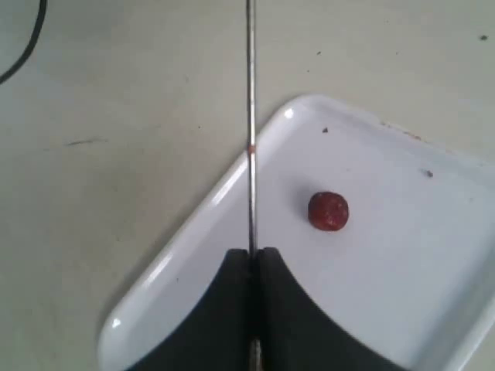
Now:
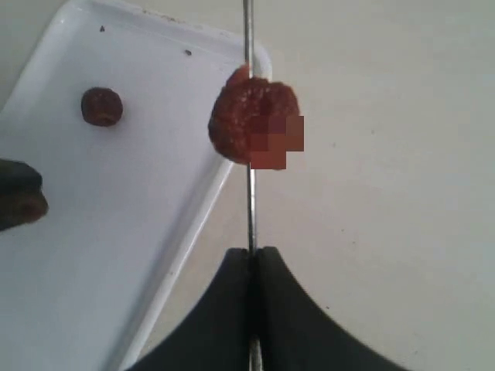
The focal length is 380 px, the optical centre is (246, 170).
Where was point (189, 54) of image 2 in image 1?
[431, 176]
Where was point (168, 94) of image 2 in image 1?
[401, 213]
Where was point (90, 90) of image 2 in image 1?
[322, 193]
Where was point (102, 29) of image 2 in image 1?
[325, 131]
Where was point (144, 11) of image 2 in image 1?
[380, 124]
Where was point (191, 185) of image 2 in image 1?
[427, 327]
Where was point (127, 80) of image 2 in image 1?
[350, 187]
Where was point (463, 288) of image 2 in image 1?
out of view
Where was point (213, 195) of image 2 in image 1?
[465, 351]
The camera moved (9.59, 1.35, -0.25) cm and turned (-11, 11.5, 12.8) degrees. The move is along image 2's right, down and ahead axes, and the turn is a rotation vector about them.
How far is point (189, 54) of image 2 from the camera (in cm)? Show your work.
In image 1: (431, 176)
Lens distortion: small
Without the rotation = (431, 176) rotated by (11, -11.5, -12.8) degrees = (337, 74)
Parallax in x = 337 - 189 = 148 px
Pixels from centre = 337 - 246 = 91 px
Depth = (focal length * move right - pixels from centre * move ahead) / parallax = (380 * 9.59 - 91 * (-0.25)) / 148 = (3644.2 - (-22.75)) / 148 = 3666.95 / 148 = 24.8 cm
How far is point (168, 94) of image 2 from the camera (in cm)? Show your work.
In image 1: (401, 213)
Lens distortion: small
Without the rotation = (401, 213) rotated by (11, -11.5, -12.8) degrees = (316, 114)
Parallax in x = 316 - 168 = 148 px
Pixels from centre = 316 - 246 = 70 px
Depth = (focal length * move right - pixels from centre * move ahead) / parallax = (380 * 9.59 - 70 * (-0.25)) / 148 = (3644.2 - (-17.5)) / 148 = 3661.7 / 148 = 24.7 cm
